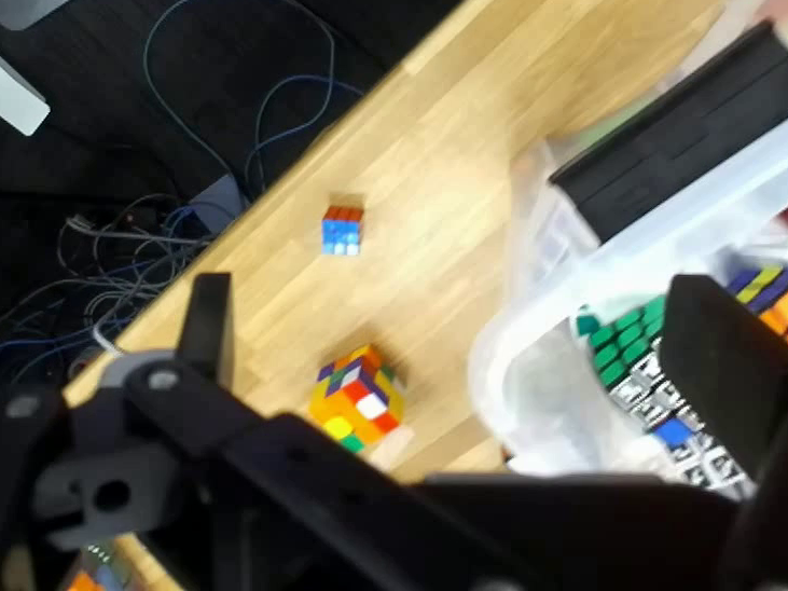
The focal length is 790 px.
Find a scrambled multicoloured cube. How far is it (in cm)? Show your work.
Location: (359, 400)
Endpoints: (332, 363), (381, 437)
Span in pixels = √((381 - 332)² + (437 - 363)²) = 89 px
Real span ≈ 7.3 cm
Distance from the camera = focal length × real span / span in pixels = 790 × 7.3 / 89 = 64.8 cm
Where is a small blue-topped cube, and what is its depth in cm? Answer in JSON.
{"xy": [344, 217], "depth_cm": 63.0}
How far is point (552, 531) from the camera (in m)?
0.088
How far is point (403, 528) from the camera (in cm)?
7.9
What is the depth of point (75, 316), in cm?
168.1
